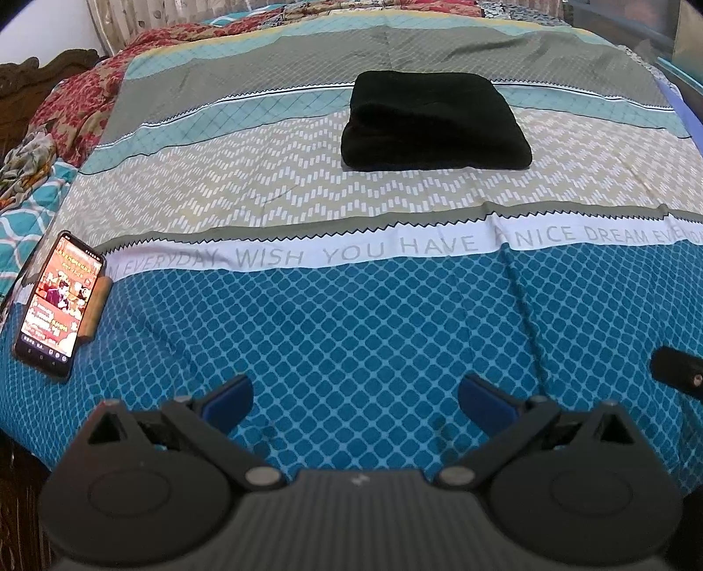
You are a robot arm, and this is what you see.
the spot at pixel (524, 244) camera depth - 26cm
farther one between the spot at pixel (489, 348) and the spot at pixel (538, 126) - the spot at pixel (538, 126)
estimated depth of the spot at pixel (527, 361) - 20cm
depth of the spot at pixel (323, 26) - 54cm
